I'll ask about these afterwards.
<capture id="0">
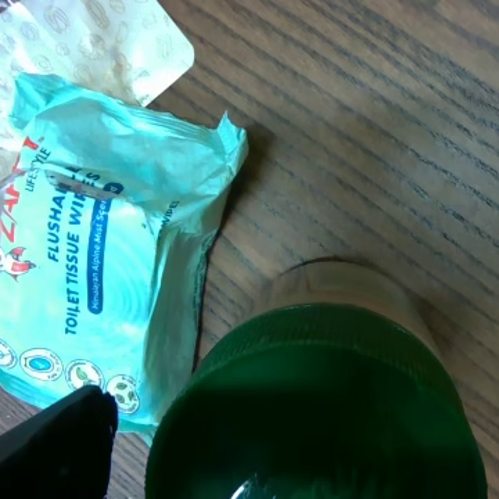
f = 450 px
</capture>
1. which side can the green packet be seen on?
Left.
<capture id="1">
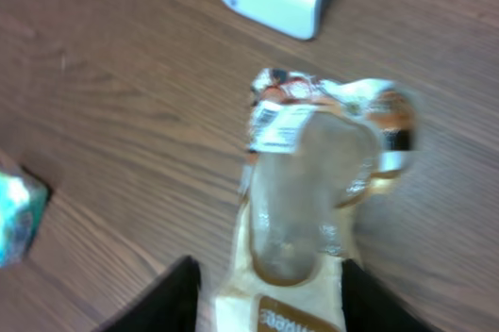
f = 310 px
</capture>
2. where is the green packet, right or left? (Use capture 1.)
Left.
